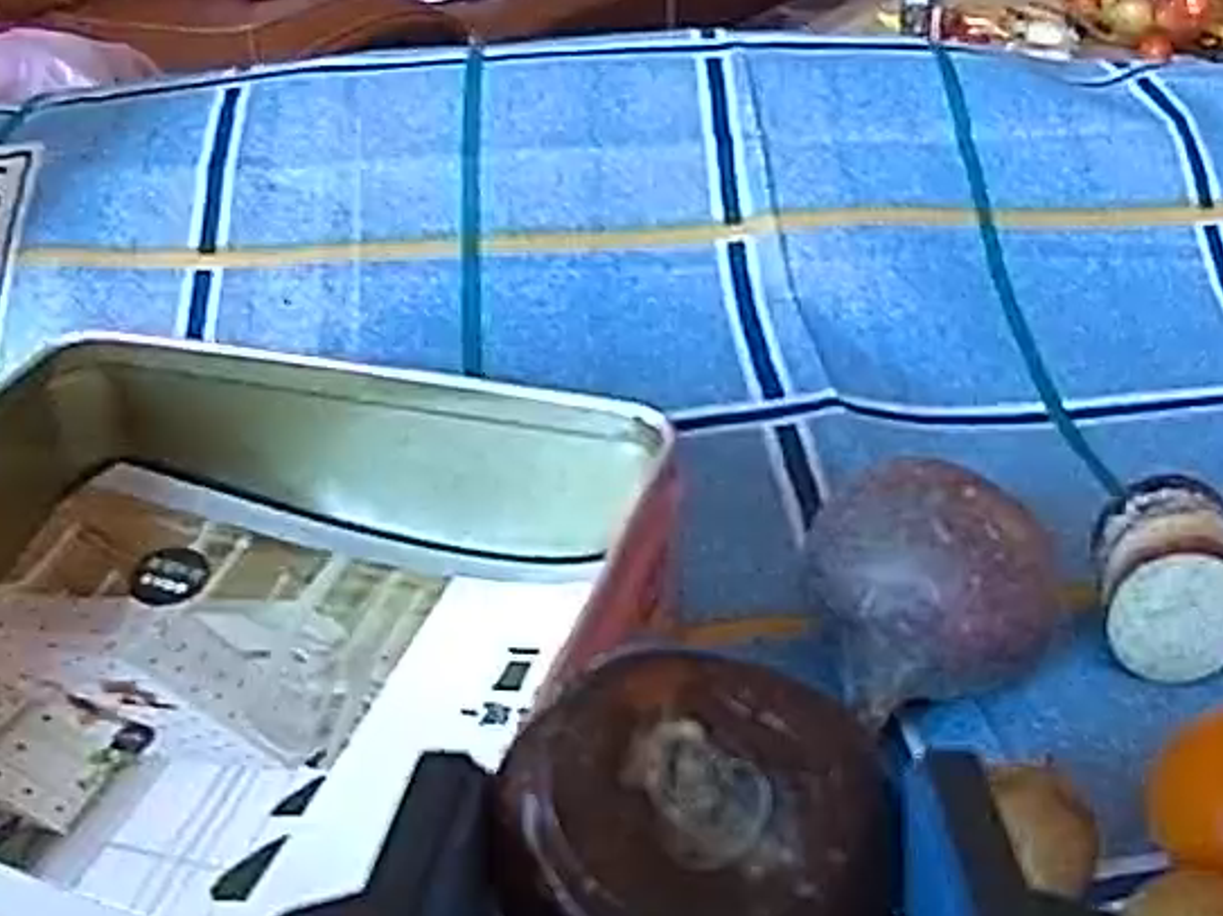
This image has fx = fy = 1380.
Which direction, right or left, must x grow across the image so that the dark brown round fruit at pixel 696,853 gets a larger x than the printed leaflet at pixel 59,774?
Right

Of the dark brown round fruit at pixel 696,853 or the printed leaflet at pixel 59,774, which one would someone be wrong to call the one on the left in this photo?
The dark brown round fruit

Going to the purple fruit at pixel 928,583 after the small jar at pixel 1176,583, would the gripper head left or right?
Left

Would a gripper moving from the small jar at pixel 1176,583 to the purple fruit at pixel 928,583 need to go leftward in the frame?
Yes

